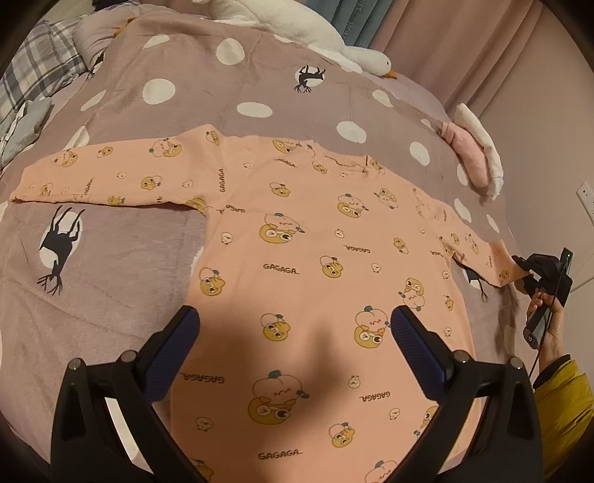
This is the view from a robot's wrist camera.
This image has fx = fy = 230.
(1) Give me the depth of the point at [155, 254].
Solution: 17.5 cm
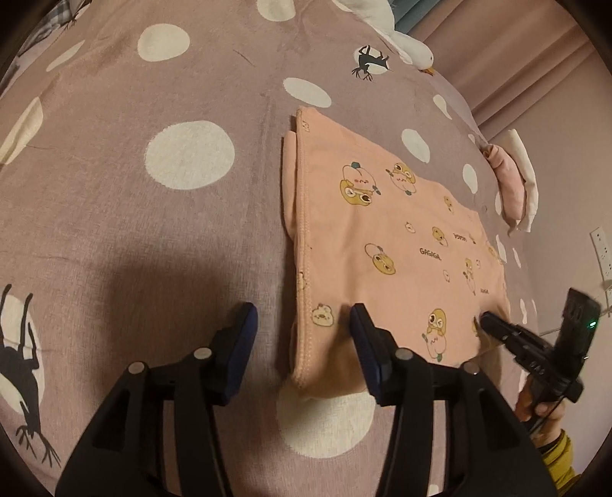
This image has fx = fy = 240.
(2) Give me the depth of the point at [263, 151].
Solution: 16.7 cm
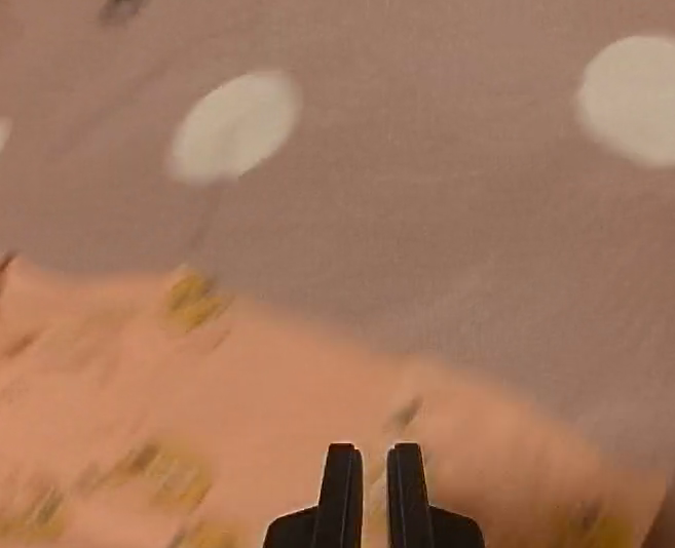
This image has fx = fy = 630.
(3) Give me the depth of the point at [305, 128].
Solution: 27.4 cm
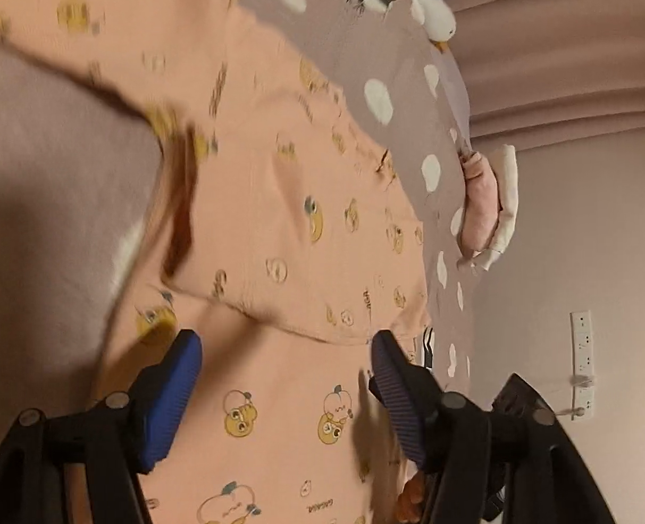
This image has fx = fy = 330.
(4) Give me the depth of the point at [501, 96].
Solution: 116.5 cm
